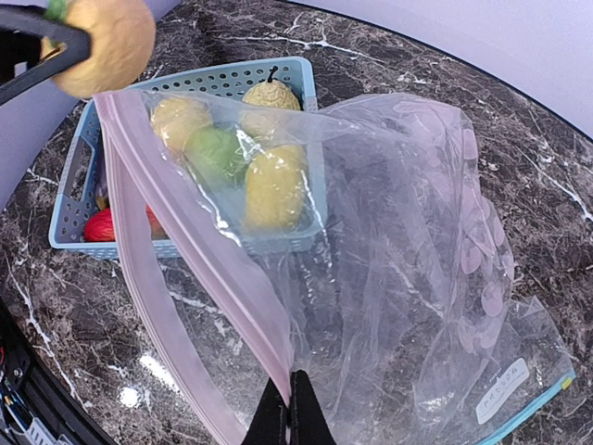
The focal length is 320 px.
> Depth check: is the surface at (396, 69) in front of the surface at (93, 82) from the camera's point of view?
No.
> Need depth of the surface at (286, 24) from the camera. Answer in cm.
46.5 centimetres.
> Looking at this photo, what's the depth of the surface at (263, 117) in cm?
31.6 centimetres.
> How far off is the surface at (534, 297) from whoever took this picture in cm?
27.8 centimetres.
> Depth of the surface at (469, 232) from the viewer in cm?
31.8 centimetres.
